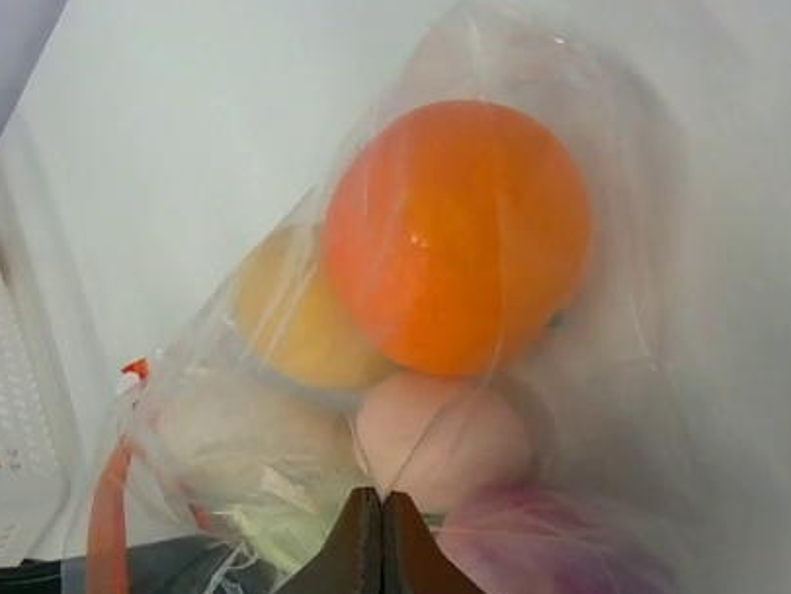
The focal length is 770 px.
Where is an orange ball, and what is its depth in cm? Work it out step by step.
Pixel: (457, 231)
Edge pixels: (366, 335), (550, 133)
Apparent span = √((550 − 366)² + (335 − 133)²) = 273 px
Actual span ≈ 7.8 cm
Distance = focal length × actual span / apparent span = 770 × 7.8 / 273 = 22.0 cm
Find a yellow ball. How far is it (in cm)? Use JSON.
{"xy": [319, 339], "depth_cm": 24.0}
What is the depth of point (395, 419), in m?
0.22
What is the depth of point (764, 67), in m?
0.20
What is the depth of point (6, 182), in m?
0.58
